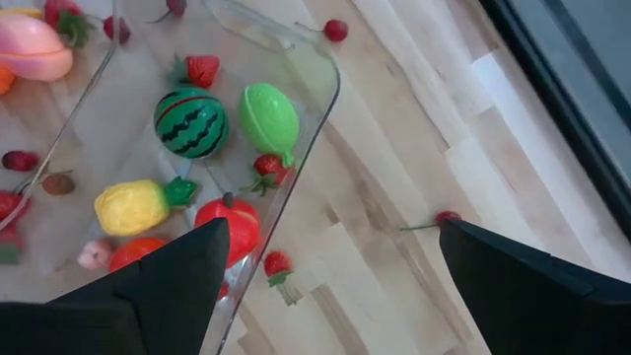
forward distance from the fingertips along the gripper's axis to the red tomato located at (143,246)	14cm.
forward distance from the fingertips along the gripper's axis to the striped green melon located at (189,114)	17cm.
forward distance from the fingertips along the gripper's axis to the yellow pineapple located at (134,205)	14cm.
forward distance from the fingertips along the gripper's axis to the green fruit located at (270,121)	19cm.
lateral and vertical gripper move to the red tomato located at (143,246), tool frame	Left 16cm and down 9cm.
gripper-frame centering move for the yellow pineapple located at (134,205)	Left 16cm and down 6cm.
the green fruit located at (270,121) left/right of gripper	Left.
